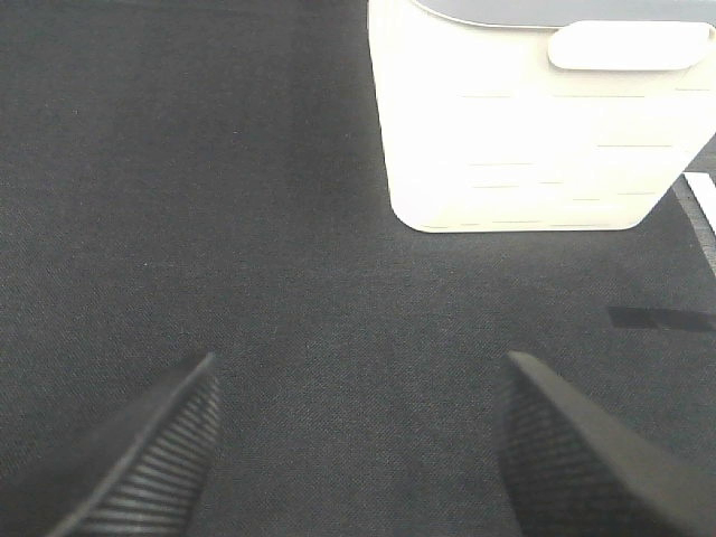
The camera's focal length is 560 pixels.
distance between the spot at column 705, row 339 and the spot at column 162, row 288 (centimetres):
39.2
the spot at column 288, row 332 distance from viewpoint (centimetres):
39.2
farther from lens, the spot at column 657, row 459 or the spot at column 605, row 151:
spot at column 605, row 151
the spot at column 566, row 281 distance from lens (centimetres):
42.9
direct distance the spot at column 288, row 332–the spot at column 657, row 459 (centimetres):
32.7
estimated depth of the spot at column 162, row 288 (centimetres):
41.2
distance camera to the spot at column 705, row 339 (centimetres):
40.1
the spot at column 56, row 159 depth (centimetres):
49.6
